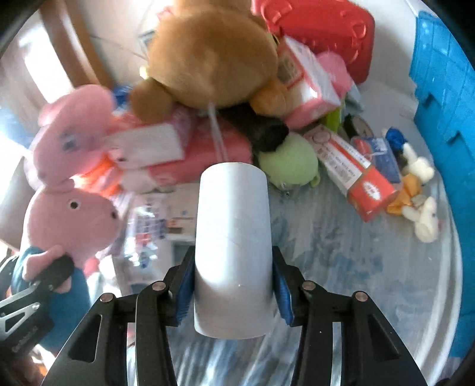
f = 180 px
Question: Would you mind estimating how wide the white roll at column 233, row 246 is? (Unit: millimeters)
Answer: Measured across, the white roll at column 233, row 246 comes to 45 millimeters.

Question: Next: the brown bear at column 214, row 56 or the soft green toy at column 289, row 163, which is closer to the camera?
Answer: Measured from the camera, the closer of the brown bear at column 214, row 56 and the soft green toy at column 289, row 163 is the brown bear.

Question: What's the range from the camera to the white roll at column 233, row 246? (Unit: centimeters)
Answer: The white roll at column 233, row 246 sits 9.4 centimeters from the camera.

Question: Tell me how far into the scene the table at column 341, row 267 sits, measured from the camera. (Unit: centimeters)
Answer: The table at column 341, row 267 has a depth from the camera of 15.0 centimeters.

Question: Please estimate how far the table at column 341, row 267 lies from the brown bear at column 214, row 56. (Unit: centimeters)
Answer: The direct distance between the table at column 341, row 267 and the brown bear at column 214, row 56 works out to 21.4 centimeters.

